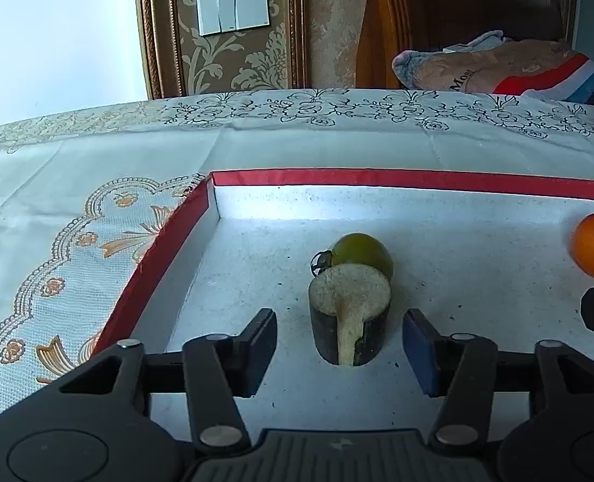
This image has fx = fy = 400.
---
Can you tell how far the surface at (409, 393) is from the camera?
157 mm
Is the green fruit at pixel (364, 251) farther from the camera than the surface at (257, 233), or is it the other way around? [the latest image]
the surface at (257, 233)
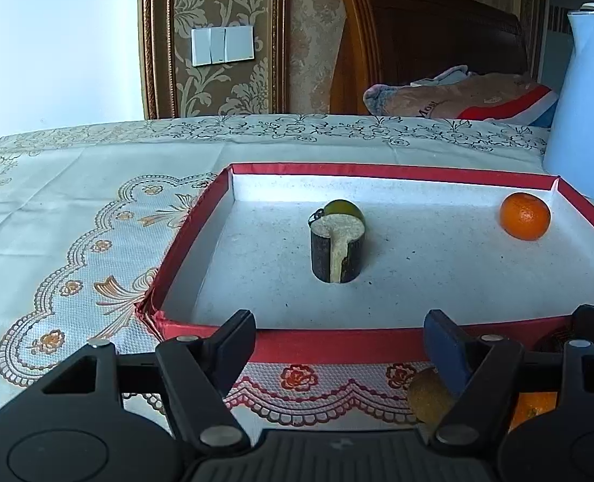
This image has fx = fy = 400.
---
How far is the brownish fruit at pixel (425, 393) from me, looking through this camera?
159 mm
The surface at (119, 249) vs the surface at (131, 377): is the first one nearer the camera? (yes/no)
no
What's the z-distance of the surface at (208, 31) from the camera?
829 mm
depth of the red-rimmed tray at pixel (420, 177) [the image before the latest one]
242 mm
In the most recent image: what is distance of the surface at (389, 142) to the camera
504 mm
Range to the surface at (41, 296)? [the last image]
238 mm
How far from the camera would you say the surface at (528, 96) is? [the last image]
1428 mm
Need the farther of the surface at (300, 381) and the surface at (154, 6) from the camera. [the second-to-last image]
the surface at (154, 6)
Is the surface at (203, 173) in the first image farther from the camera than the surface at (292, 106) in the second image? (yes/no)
no
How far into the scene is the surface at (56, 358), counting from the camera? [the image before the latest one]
178 mm
